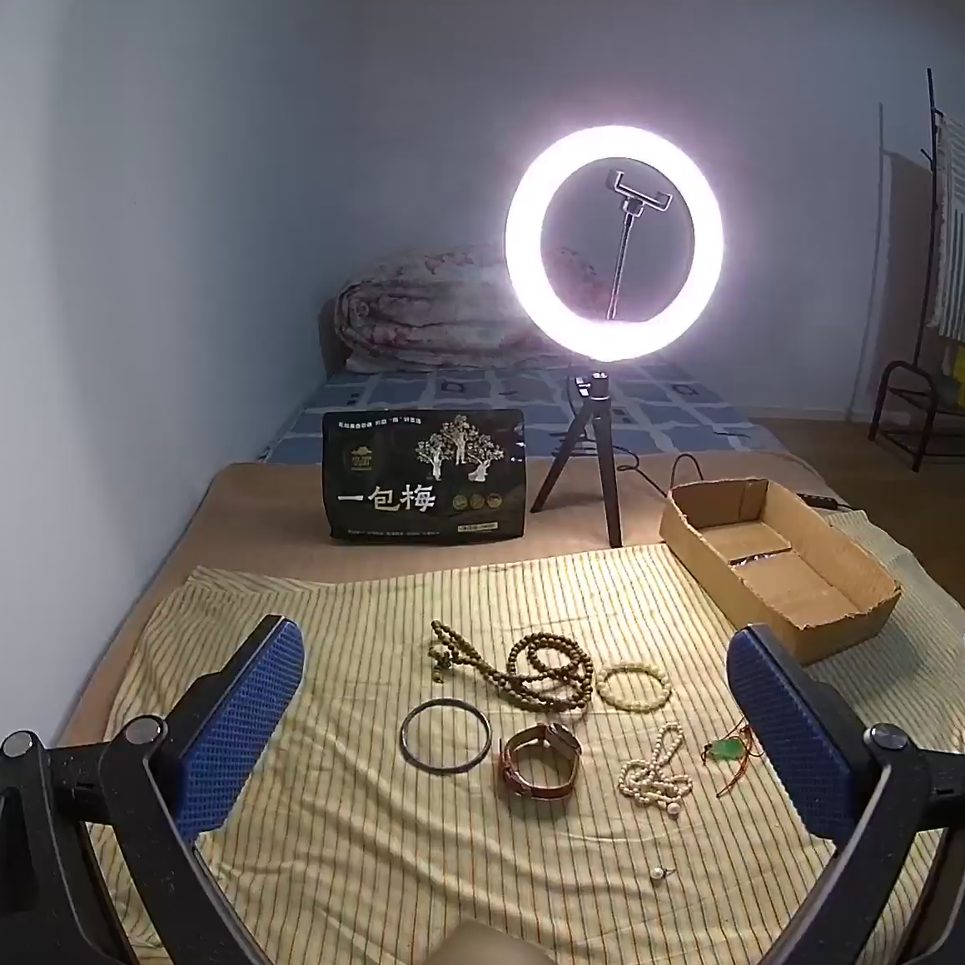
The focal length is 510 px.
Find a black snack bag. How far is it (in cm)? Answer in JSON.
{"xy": [404, 476], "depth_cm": 57.3}
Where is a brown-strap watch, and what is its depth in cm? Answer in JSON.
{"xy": [551, 736], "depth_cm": 33.8}
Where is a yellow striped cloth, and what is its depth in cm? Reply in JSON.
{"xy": [348, 856], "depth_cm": 25.5}
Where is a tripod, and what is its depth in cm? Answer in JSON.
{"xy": [593, 390], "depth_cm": 57.2}
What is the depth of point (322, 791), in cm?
29.7
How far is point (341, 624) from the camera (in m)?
0.459
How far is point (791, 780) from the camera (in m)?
0.073
